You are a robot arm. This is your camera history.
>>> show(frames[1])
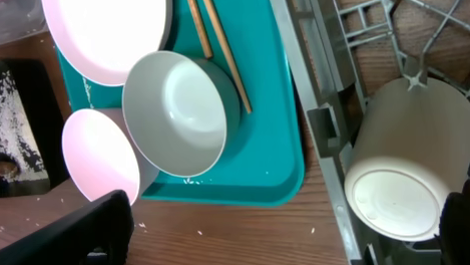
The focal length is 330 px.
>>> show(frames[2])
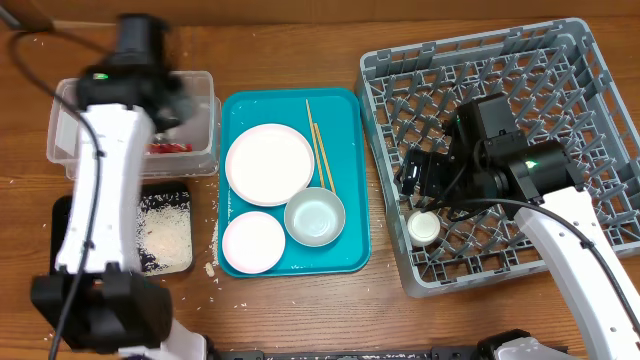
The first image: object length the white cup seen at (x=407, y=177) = 4.0 inches
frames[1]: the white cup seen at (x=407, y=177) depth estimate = 6.2 inches
